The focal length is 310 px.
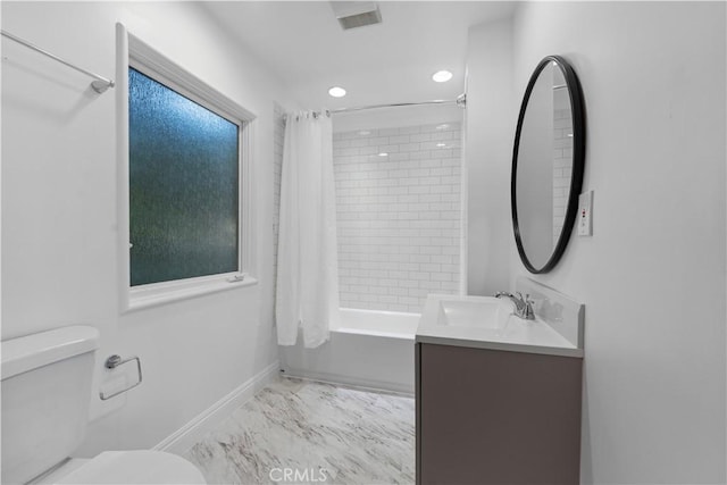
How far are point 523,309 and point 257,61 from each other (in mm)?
2399

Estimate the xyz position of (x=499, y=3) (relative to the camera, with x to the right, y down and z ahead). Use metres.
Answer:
(0.80, -1.40, 1.80)

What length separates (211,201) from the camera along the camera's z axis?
199 centimetres

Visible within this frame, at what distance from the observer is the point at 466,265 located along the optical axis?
220 cm

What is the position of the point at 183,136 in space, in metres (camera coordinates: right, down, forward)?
(-1.05, -0.62, 1.78)

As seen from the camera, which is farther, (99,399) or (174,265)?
(174,265)

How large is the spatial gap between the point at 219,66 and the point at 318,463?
2.37m

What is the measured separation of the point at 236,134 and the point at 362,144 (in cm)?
152

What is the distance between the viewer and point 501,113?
6.52 ft

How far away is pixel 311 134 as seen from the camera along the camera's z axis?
2486 mm

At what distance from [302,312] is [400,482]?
1.34 meters

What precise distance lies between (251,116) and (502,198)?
6.02 ft

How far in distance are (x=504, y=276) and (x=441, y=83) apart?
5.52 ft

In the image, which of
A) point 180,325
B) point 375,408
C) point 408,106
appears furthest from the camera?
point 408,106

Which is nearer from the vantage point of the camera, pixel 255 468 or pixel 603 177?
pixel 603 177

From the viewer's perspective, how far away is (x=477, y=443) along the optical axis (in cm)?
101

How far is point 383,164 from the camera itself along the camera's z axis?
334 centimetres

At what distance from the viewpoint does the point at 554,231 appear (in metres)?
1.15

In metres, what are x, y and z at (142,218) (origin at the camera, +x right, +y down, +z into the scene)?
(-1.10, -0.12, 1.52)

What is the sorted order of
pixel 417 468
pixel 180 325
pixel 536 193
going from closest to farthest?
1. pixel 417 468
2. pixel 536 193
3. pixel 180 325

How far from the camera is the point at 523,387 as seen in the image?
0.98m

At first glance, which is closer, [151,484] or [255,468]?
[151,484]

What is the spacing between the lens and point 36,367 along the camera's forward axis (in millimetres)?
905
